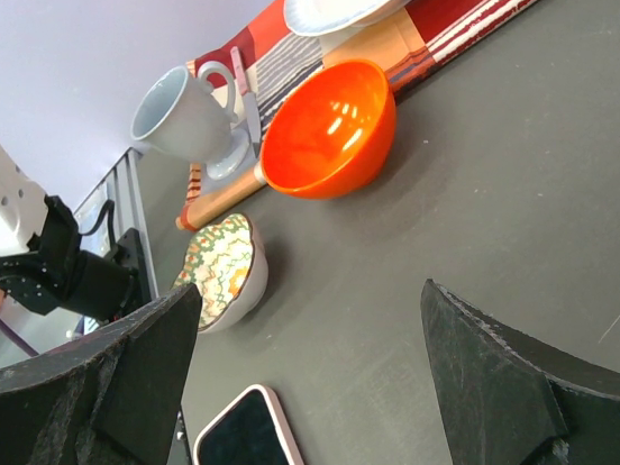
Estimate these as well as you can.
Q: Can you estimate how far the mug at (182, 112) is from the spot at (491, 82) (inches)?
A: 10.4 in
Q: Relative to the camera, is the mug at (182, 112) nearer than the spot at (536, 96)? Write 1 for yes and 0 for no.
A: 0
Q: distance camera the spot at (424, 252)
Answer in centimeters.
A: 27.8 cm
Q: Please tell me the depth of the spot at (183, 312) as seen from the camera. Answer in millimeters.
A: 132 mm
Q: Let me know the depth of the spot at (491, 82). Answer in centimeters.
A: 30.4 cm
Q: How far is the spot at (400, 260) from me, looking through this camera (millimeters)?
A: 287 mm
